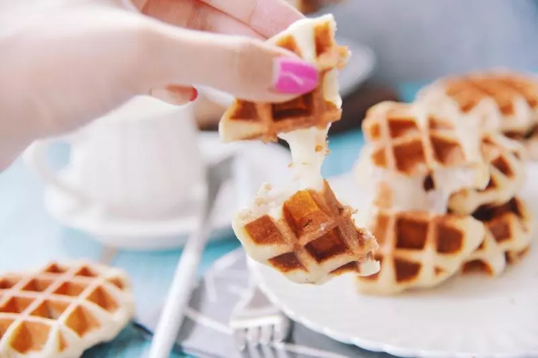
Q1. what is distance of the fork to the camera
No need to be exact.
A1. 40 centimeters

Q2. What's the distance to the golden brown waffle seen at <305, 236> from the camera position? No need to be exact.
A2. 33 centimeters

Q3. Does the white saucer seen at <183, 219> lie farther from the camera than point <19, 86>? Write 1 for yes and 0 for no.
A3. 1

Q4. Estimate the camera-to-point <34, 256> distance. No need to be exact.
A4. 50 centimeters

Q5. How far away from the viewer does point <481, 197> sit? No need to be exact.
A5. 42 centimeters

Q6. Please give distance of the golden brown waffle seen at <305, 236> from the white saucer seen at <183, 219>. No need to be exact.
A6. 16 centimeters

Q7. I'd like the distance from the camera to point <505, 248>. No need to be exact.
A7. 42 centimeters

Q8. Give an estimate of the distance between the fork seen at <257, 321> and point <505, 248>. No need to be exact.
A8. 12 centimeters

